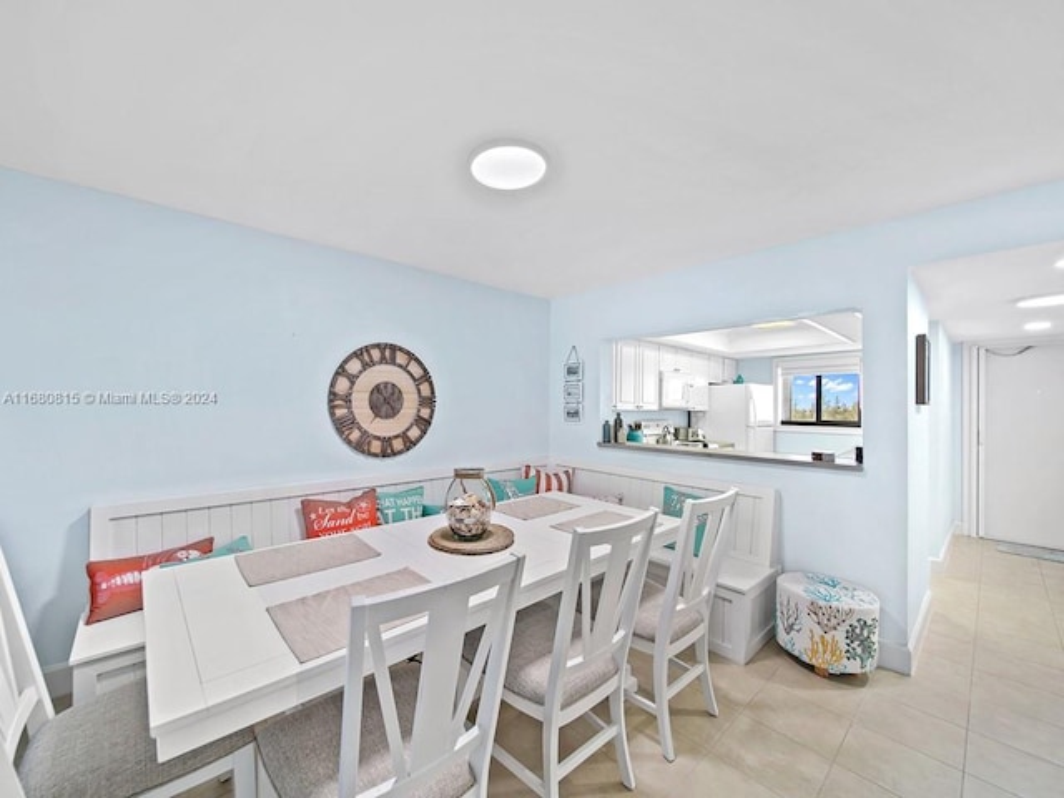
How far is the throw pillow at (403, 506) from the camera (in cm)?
285.7
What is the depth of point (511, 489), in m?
3.414
